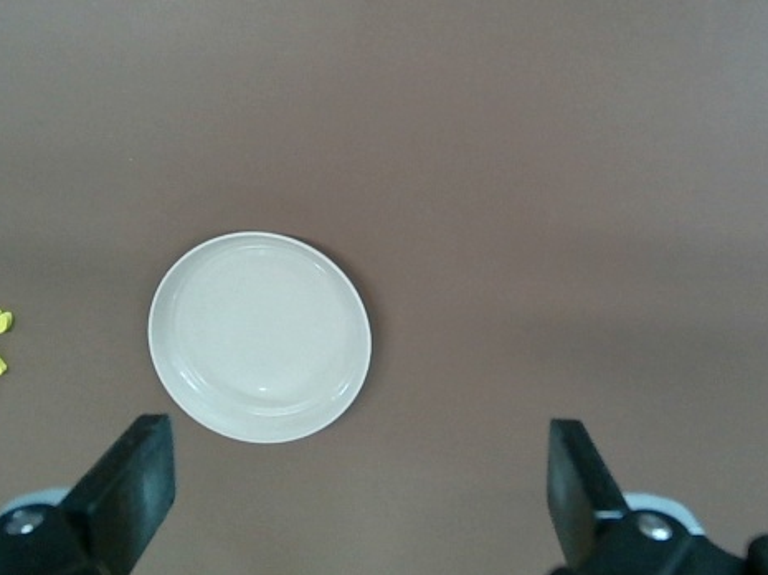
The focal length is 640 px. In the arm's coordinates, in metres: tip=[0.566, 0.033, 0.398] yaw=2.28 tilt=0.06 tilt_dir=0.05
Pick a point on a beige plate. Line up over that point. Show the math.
Beige plate: at (258, 336)
Going straight down, the gripper lands at: (407, 195)
Offset right in the image ≈ -0.138 m
Offset up in the image ≈ -0.130 m
Image right, in the arm's axes = (cos(yaw), sin(yaw)) = (cos(2.28), sin(2.28)) = (-0.651, 0.759)
Image up, in the arm's axes = (-sin(yaw), cos(yaw)) = (-0.759, -0.651)
Move = offset right * image right + offset up * image up = -0.138 * (-0.651, 0.759) + (-0.130) * (-0.759, -0.651) = (0.189, -0.020) m
Goal = tip + move = (0.566, 0.033) + (0.189, -0.020) = (0.755, 0.013) m
Distance to move = sqrt(0.189^2 + (-0.020)^2) = 0.190 m
Lined up before the move (within 0.02 m)? 0.190 >= 0.02, so no
